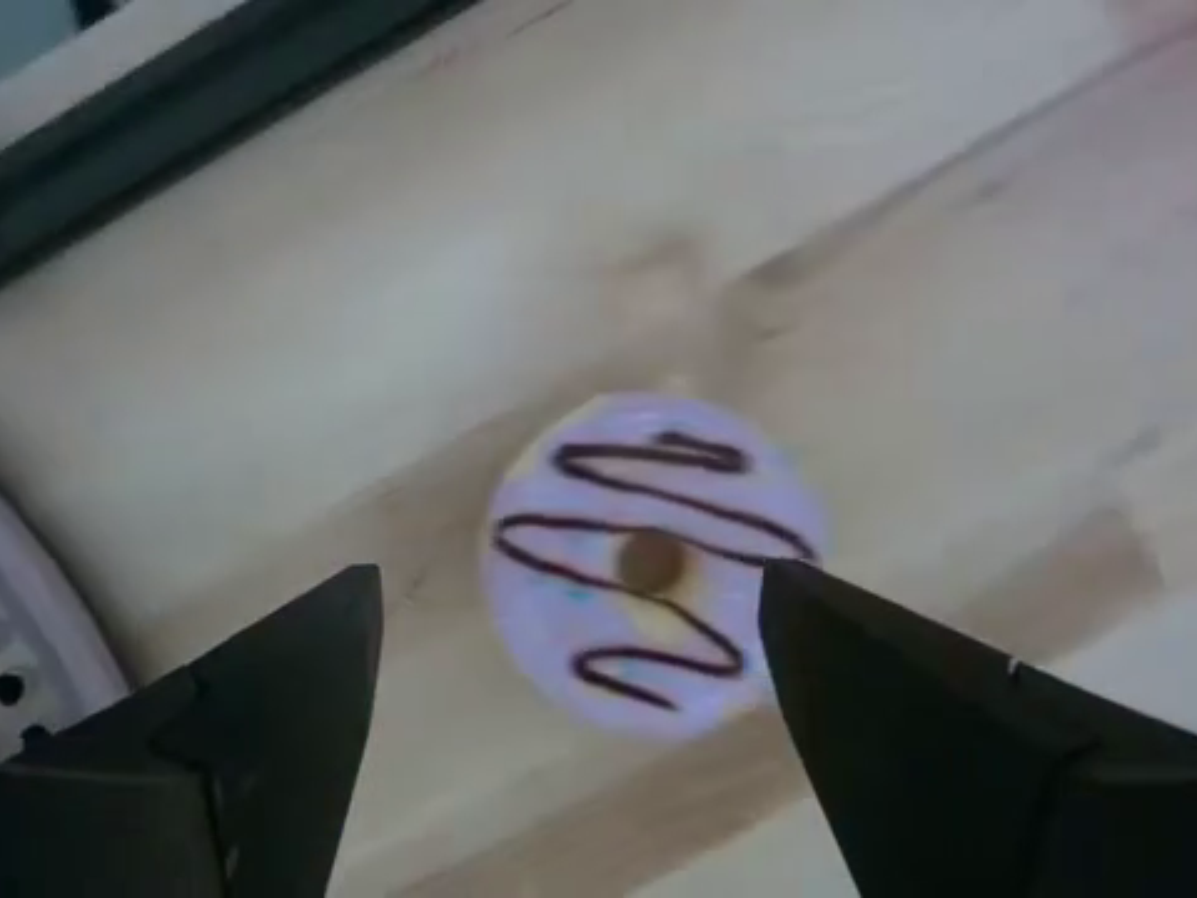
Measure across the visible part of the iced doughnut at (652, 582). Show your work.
Physical size: about 7.8 cm
Opposite edges: (589, 716), (704, 402)
Apparent size = sqrt((704 - 589)^2 + (716 - 402)^2) = 334 px
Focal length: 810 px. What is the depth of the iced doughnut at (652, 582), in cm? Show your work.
Distance = focal length * physical size / apparent size = 810 * 7.8 / 334 = 18.9 cm
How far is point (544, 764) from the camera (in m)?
0.22
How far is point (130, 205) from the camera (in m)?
0.21
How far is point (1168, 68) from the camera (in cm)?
20.6
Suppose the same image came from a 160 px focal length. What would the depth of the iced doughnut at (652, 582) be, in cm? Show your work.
Distance = focal length * physical size / apparent size = 160 * 7.8 / 334 = 3.7 cm
